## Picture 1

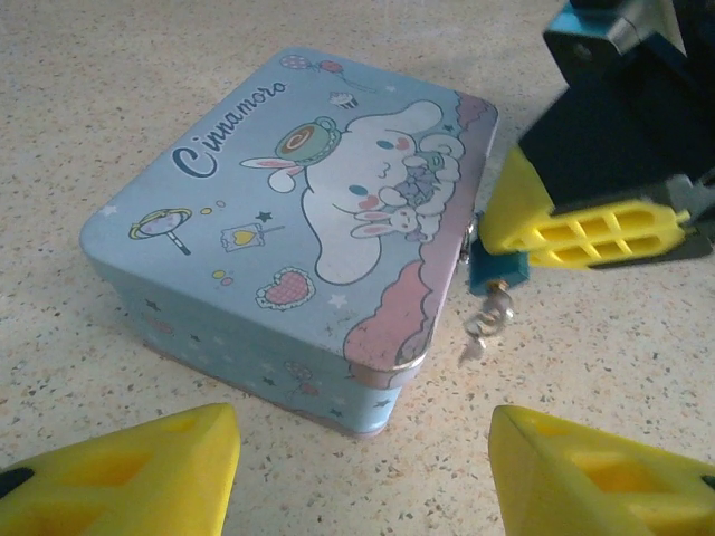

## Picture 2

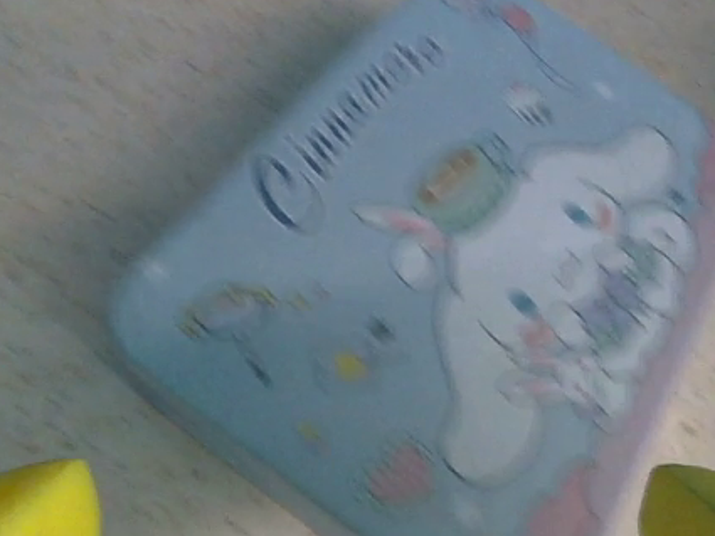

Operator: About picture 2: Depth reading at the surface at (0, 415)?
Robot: 20.7 cm
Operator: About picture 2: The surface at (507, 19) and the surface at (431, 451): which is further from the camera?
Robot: the surface at (507, 19)
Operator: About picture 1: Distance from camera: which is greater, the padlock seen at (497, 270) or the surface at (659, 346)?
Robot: the surface at (659, 346)
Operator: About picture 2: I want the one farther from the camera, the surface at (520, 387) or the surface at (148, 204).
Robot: the surface at (148, 204)
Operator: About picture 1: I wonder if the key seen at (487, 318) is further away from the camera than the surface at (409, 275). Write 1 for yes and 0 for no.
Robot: 1
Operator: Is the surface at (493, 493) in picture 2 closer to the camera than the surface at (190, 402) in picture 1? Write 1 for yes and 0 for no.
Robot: 1
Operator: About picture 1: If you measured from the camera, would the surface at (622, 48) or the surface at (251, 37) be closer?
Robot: the surface at (622, 48)
